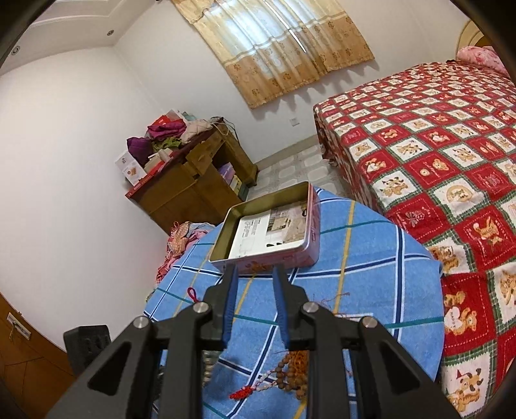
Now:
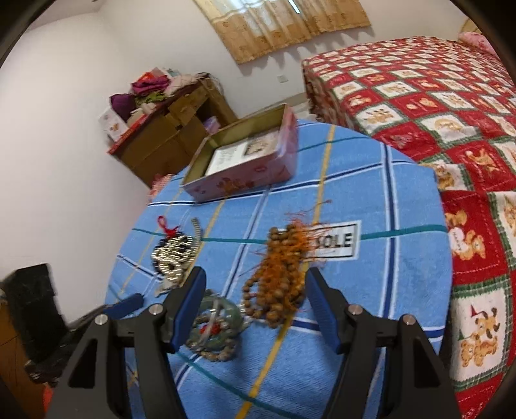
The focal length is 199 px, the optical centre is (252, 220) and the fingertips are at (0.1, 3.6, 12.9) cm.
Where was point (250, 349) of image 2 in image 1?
[280, 410]
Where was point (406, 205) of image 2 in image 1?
[412, 301]
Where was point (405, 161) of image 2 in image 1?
[416, 254]
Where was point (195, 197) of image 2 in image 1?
[222, 270]
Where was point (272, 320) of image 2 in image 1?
[300, 395]
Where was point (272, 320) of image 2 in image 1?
[299, 395]
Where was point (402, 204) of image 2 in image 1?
[409, 300]
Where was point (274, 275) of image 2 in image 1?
[302, 361]
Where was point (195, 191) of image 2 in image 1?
[223, 268]
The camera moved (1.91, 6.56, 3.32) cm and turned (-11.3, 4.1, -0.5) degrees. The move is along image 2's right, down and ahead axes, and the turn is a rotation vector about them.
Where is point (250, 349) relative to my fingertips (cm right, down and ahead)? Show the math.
Match in image 1: (280, 410)
Lens distortion: too large to triangulate
Depth ≈ 14.5 cm
Right of the camera ≈ -0.1 cm
Down from the camera ≈ 11.2 cm
From the fingertips = (right, down, depth) - fingertips = (-0.1, 11.2, 14.5) - (0.1, 3.6, 12.9) = (-0.2, 7.6, 1.6) cm
Would the fingertips close on that exact spot? no
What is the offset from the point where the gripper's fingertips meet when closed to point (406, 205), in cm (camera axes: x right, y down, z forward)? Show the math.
Match in image 1: (412, 301)
Lens distortion: too large to triangulate
Depth ≈ 12.9 cm
Right of the camera ≈ 13.1 cm
Down from the camera ≈ -1.3 cm
From the fingertips = (right, down, depth) - fingertips = (13.1, -1.3, 12.9) - (0.1, 3.6, 12.9) = (13.0, -4.9, 0.0) cm
Would the fingertips close on that exact spot? no
